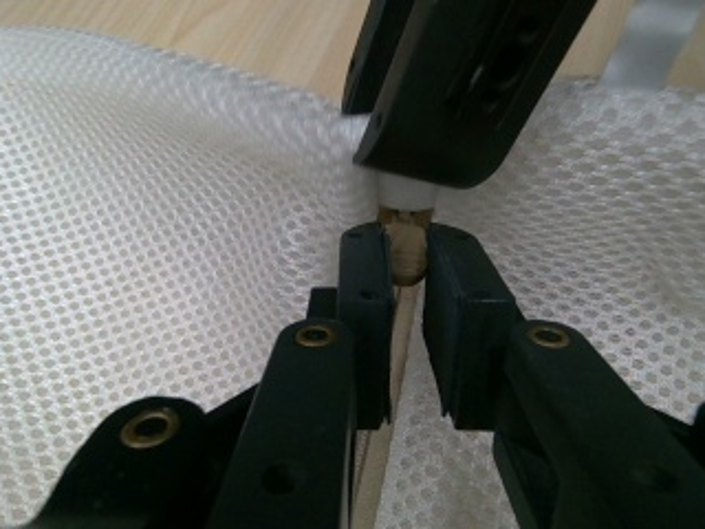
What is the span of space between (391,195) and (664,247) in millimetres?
72

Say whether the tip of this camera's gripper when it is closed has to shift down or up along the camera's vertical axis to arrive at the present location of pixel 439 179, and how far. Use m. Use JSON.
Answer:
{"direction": "up", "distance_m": 0.020}

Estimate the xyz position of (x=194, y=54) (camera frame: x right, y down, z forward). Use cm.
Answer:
(-6.6, -8.8, 20.2)

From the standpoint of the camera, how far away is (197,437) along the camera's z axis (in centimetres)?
5.4

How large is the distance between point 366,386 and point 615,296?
0.256 feet

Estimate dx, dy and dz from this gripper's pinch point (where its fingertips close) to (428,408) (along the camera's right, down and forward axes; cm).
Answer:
(0.5, 3.5, 1.1)

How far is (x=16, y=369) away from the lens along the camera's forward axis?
5.87 inches

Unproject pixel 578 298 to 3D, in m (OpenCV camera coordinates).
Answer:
(0.057, 0.009, 0.119)

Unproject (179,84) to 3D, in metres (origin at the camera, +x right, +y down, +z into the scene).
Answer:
(-0.047, -0.049, 0.132)

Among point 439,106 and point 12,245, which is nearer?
point 439,106

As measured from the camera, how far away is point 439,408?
0.122 meters

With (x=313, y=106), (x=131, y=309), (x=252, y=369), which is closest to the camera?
(x=313, y=106)

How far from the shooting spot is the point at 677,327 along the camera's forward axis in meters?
0.118

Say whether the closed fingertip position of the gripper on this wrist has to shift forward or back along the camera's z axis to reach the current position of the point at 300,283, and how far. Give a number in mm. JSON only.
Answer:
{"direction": "forward", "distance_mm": 22}

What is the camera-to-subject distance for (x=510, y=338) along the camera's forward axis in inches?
2.70

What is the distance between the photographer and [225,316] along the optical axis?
0.143 meters

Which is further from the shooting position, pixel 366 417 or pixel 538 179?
pixel 538 179

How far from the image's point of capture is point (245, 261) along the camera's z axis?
0.482ft

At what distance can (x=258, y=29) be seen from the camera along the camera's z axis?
0.203m

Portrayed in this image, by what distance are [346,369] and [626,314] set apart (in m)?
0.088

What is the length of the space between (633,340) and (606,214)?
3.2 cm

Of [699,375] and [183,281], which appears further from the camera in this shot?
[183,281]

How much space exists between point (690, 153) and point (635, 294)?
0.117 ft

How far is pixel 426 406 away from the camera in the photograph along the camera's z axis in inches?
4.83

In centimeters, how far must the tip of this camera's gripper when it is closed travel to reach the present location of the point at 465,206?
2.5

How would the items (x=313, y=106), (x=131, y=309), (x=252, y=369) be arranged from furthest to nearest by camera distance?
(x=131, y=309) > (x=252, y=369) > (x=313, y=106)

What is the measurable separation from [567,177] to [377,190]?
0.160ft
